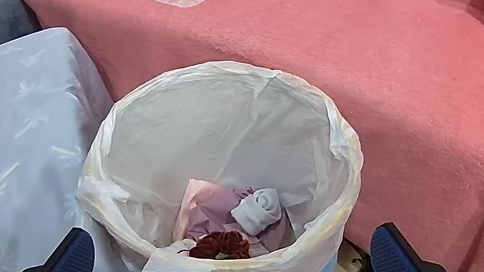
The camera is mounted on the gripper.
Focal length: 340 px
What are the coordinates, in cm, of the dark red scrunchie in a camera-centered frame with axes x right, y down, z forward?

(-1.5, 12.9, 40.0)

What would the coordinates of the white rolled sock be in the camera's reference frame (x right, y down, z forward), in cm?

(3.0, 9.2, 43.8)

